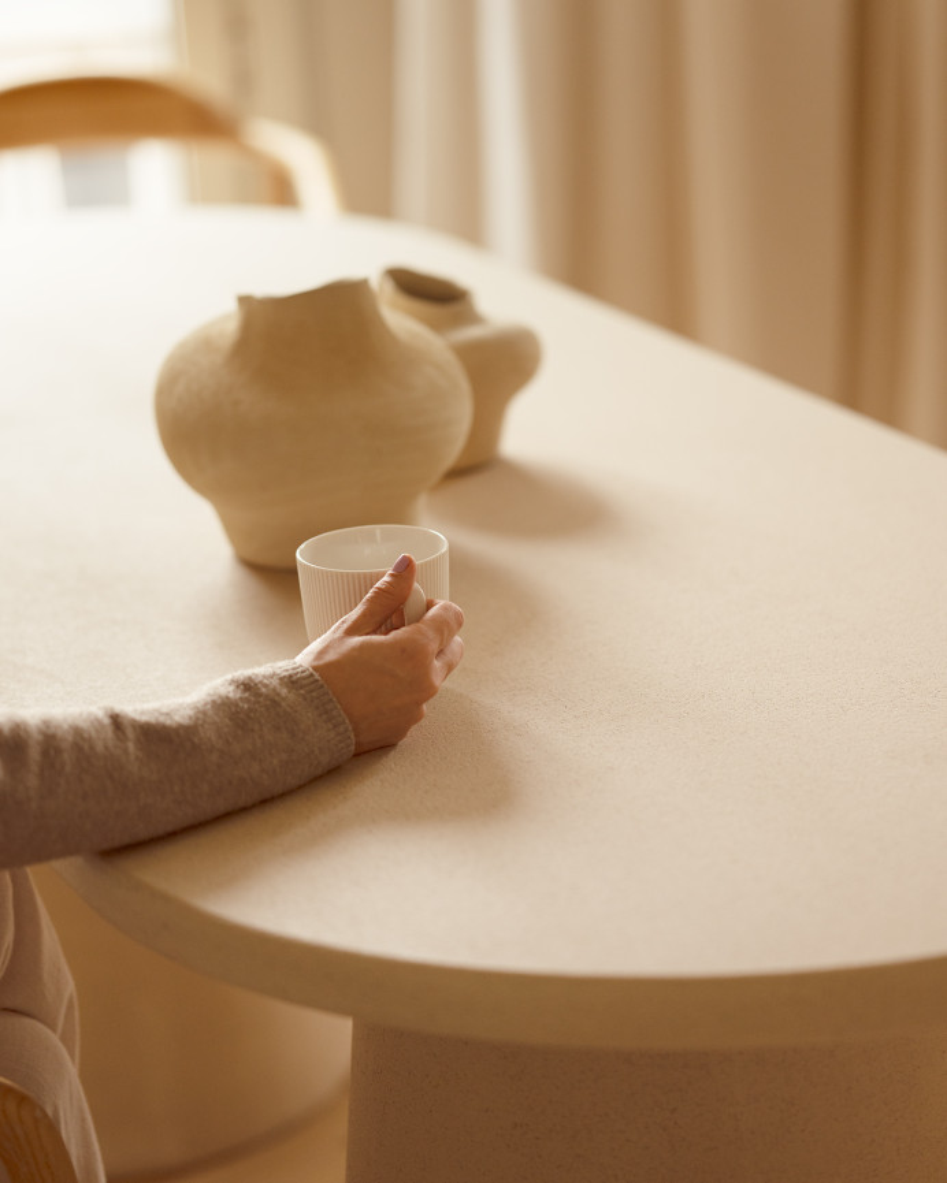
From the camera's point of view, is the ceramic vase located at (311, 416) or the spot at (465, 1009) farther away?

The ceramic vase located at (311, 416) is deeper.

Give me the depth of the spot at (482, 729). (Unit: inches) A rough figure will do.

Close to 45 inches.

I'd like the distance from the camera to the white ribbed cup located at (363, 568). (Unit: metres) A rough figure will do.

Its depth is about 1.23 metres.

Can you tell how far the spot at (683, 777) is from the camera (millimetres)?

1084 millimetres or so.

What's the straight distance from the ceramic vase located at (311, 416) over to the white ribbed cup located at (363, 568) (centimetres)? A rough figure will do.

12 centimetres or so.

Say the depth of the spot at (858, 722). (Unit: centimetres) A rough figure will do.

Approximately 113 centimetres.

